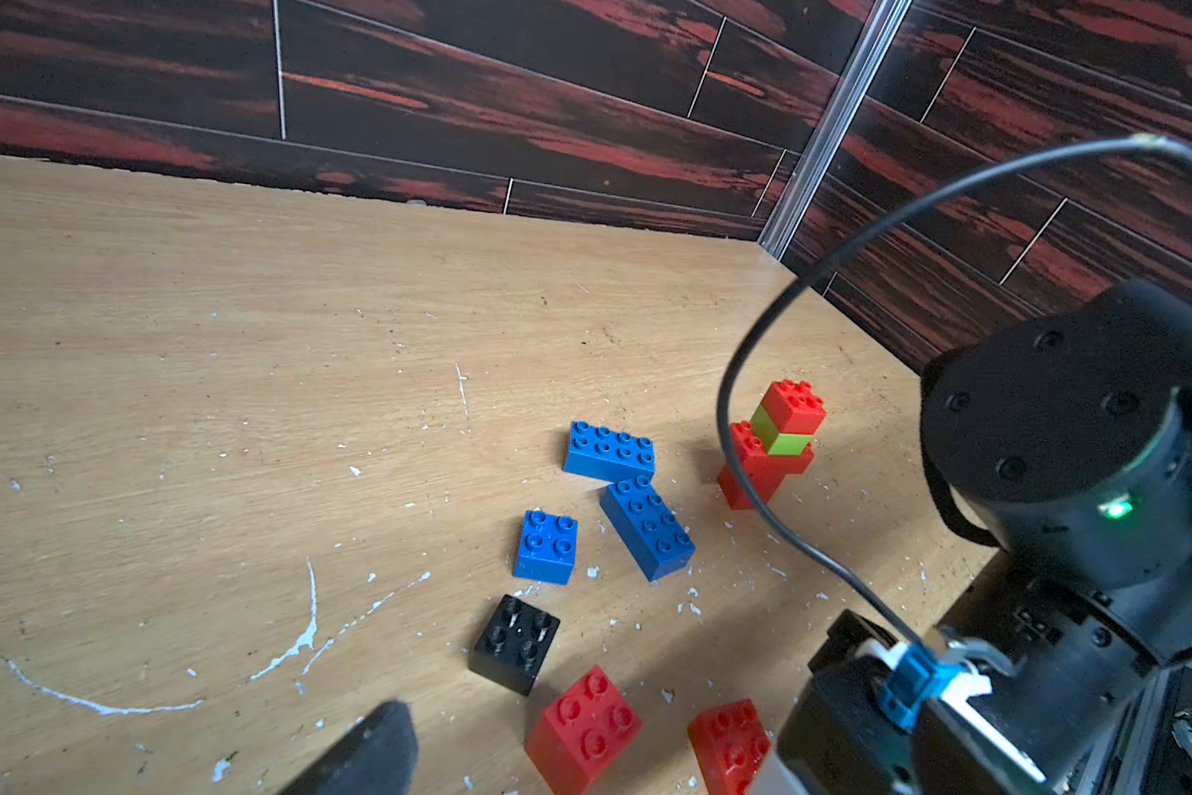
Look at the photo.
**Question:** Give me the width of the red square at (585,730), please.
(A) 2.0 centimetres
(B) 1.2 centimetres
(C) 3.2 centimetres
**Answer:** C

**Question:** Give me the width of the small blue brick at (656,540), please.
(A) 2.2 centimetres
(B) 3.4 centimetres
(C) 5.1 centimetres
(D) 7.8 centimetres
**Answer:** B

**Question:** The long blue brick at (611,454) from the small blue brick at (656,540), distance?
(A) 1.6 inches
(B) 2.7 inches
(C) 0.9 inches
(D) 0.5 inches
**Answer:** B

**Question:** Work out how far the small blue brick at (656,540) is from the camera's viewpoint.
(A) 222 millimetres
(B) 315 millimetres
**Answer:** B

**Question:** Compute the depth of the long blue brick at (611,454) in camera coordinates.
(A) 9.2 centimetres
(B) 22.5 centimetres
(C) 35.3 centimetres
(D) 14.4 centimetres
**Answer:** C

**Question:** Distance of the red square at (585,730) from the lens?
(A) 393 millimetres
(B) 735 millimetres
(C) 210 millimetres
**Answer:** C

